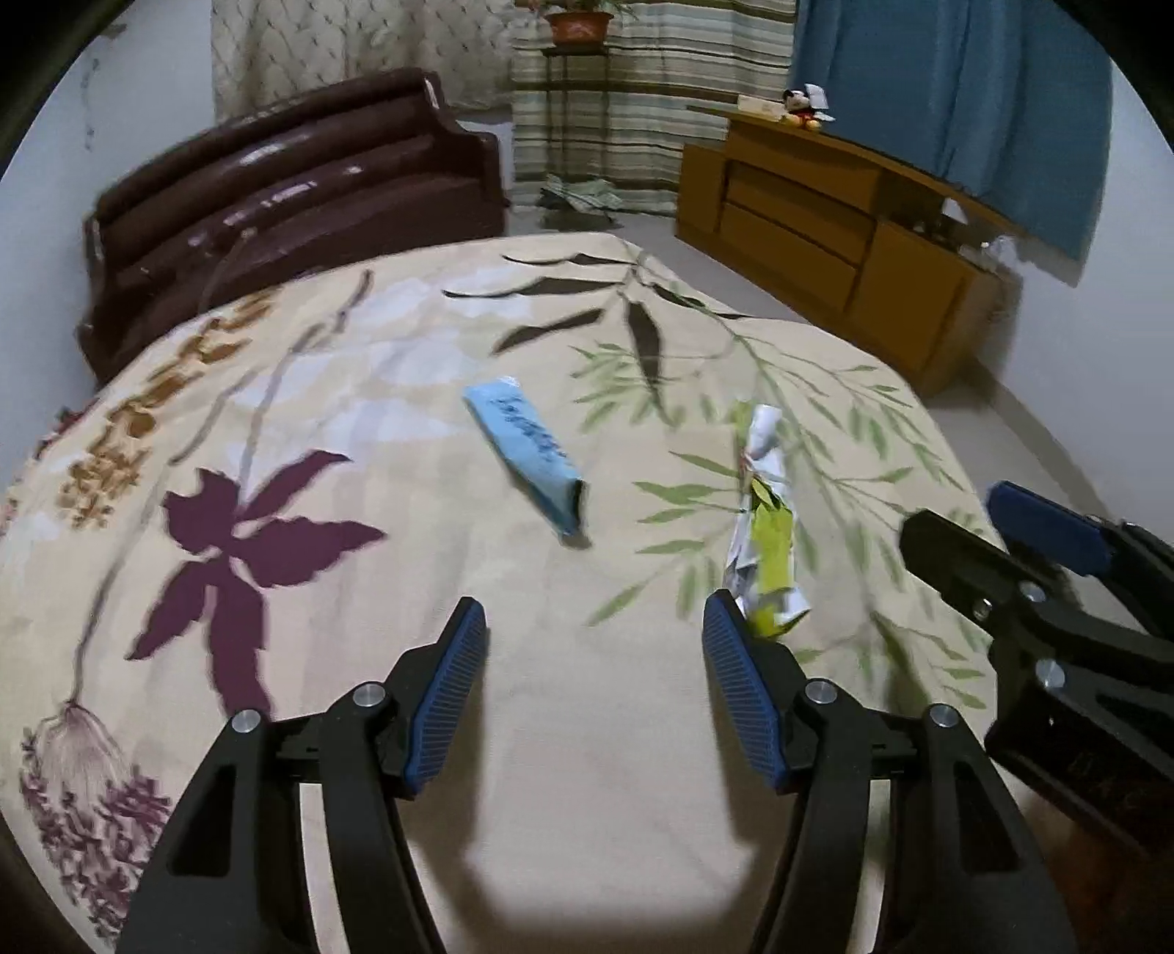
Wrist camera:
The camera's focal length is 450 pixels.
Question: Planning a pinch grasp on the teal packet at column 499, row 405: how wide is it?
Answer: 0.018 m

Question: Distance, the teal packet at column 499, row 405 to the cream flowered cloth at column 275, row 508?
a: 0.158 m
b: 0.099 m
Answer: b: 0.099 m

